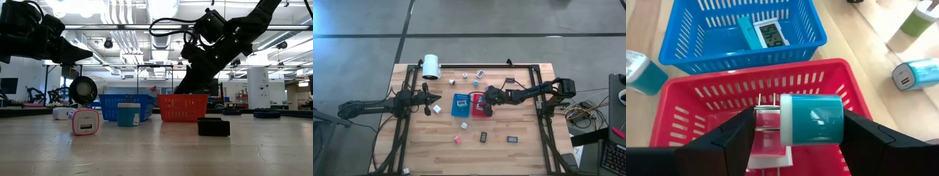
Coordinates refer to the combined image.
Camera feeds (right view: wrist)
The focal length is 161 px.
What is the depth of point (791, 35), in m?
0.225
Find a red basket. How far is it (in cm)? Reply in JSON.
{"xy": [690, 100], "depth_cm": 14.5}
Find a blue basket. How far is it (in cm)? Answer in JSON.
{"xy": [714, 46], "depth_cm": 21.9}
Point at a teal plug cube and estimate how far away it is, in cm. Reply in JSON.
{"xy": [811, 119], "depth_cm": 8.6}
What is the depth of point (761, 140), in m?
0.105
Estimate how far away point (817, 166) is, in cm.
14.8
